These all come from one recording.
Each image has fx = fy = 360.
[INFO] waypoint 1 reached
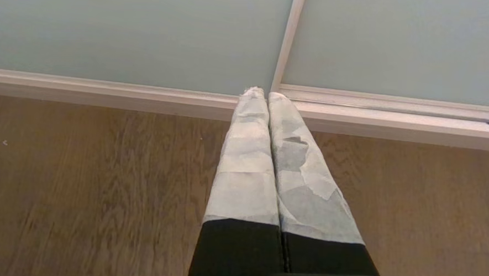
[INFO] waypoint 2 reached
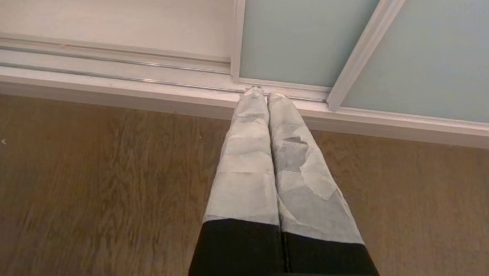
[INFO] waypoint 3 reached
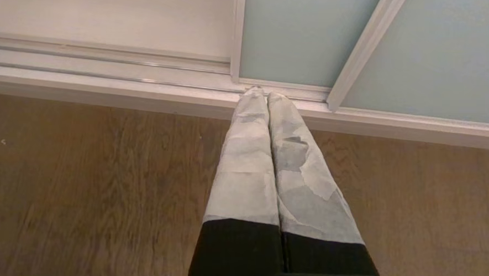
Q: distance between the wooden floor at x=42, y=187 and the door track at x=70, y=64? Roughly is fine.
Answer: 25 centimeters
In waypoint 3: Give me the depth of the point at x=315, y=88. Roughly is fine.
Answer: 72 centimeters
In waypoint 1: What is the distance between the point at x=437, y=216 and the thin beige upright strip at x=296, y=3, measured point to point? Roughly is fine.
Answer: 51 centimeters
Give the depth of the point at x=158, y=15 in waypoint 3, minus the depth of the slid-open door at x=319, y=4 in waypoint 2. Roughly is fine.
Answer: 25 centimeters
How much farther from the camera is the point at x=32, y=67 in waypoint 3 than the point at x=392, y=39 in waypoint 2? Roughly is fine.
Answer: 19 centimeters
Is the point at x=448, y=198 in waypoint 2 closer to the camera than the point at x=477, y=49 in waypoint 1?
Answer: no
